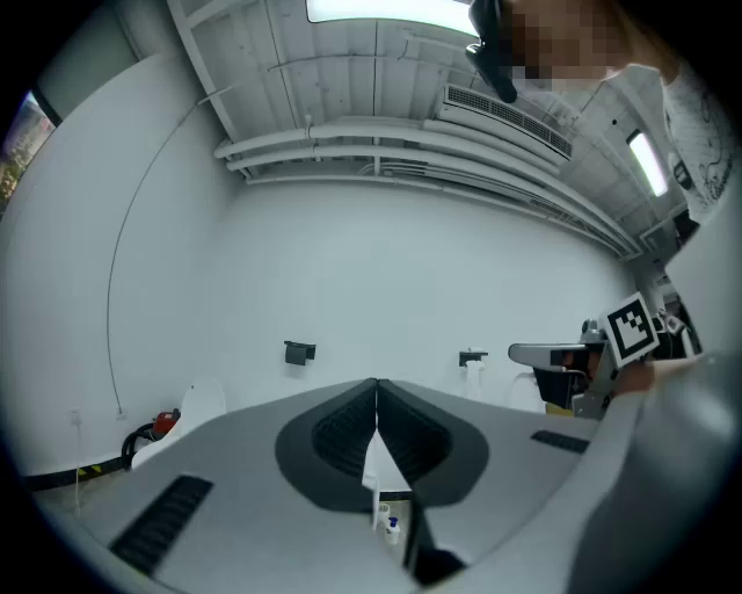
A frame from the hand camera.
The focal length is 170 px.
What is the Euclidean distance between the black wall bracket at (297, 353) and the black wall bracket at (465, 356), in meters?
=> ~1.053 meters
